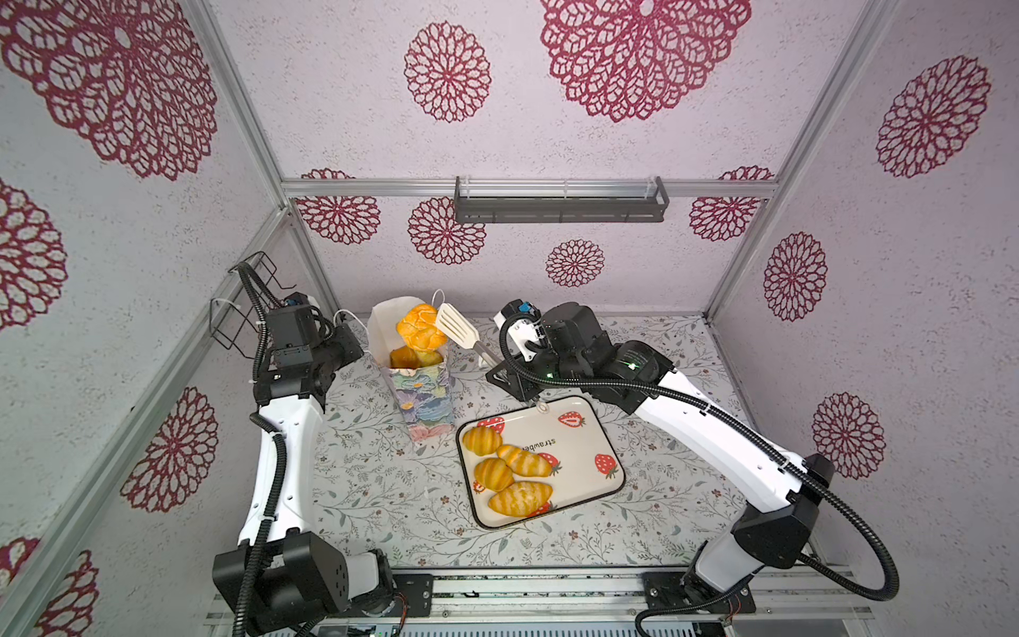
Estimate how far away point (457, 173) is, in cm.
92.9
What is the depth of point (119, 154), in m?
0.57
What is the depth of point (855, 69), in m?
0.75
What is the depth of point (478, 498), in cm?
87.4
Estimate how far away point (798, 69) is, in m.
0.78
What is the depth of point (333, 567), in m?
0.45
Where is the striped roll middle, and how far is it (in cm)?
(531, 464), 89.7 cm
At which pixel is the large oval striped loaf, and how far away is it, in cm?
(520, 498), 83.2 cm
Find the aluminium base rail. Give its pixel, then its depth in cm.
(605, 603), 75.7 cm
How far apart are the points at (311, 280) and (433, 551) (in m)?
0.81
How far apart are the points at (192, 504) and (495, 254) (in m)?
0.87
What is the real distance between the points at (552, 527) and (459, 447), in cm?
27.7
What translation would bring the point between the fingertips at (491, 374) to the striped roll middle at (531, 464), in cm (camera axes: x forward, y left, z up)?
21.5, -8.2, -21.5
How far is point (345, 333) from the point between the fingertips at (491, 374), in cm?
26.2
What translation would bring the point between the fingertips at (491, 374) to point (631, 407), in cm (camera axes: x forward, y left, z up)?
-18.9, -18.3, -3.1
